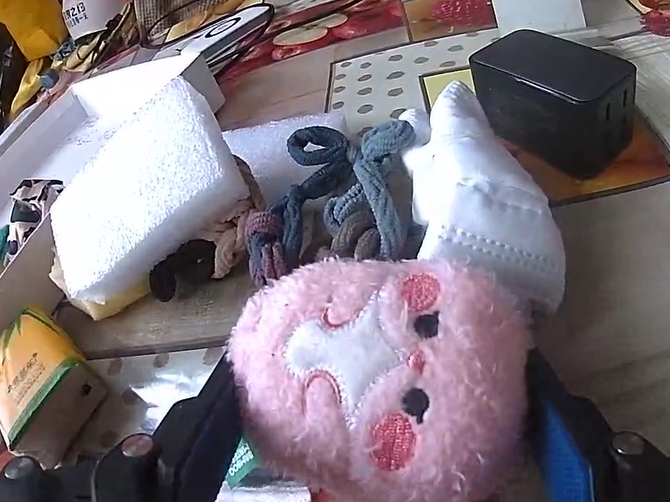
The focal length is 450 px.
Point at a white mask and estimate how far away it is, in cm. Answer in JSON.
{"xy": [481, 196], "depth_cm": 11.9}
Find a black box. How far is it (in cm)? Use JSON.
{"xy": [555, 102], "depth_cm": 14.9}
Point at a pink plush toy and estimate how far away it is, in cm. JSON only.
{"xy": [380, 377], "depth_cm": 8.6}
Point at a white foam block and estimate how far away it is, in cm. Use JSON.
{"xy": [147, 188], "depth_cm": 14.6}
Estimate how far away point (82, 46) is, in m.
0.713
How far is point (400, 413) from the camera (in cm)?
8.2
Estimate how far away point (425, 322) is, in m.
0.090
